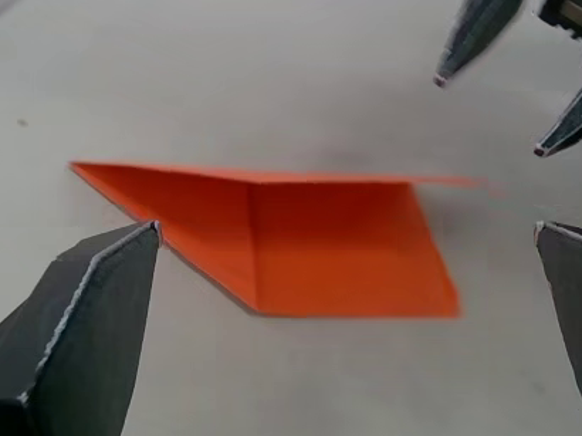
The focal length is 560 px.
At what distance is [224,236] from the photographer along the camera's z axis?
201 millimetres

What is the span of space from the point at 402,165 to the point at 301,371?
0.346 feet

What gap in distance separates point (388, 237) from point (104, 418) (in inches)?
5.93

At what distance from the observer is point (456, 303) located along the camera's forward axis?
0.641ft

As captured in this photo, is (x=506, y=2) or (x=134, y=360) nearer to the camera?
(x=134, y=360)

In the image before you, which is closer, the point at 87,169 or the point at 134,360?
the point at 134,360

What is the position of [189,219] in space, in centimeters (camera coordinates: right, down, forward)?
(-3.7, 0.0, 20.5)

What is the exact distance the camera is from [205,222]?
20.5cm

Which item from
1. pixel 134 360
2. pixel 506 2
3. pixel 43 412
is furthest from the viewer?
pixel 506 2

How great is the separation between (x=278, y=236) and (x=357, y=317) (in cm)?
4.2

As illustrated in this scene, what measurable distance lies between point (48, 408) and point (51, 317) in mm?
11

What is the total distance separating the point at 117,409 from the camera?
3.17 inches

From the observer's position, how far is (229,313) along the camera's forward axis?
0.18 metres

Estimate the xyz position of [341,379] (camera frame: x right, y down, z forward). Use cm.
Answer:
(1.5, 4.8, 16.8)

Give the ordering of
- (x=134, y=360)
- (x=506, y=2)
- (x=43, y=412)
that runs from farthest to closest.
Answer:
(x=506, y=2) → (x=134, y=360) → (x=43, y=412)

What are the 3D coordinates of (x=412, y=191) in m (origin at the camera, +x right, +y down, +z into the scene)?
(0.050, -0.011, 0.229)

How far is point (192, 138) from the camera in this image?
23.1cm

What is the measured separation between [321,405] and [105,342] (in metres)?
0.10

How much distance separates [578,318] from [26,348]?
0.261 feet

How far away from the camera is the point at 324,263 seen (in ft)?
0.65

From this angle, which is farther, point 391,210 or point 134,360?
point 391,210

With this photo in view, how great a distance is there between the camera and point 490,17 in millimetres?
188

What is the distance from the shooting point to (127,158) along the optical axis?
0.720ft
